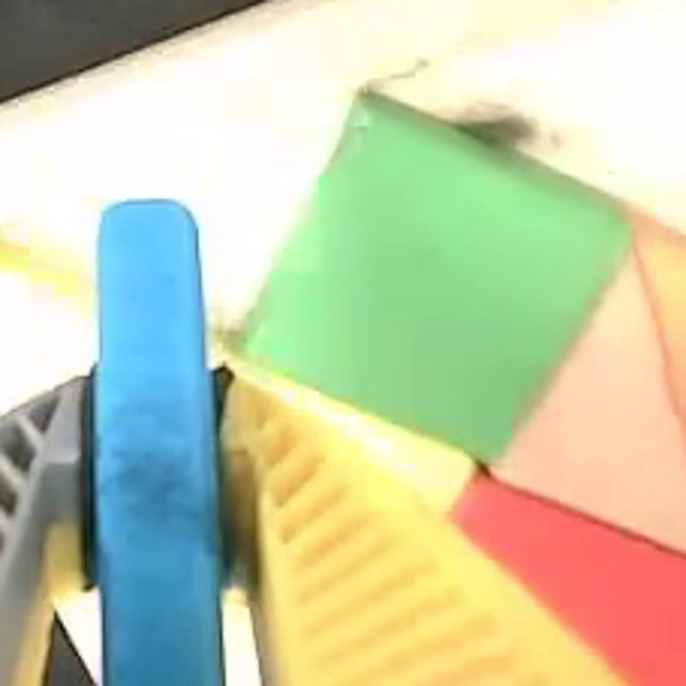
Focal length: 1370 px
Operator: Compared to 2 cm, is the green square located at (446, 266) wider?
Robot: yes
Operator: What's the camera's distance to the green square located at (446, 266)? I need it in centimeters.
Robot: approx. 16.3 cm
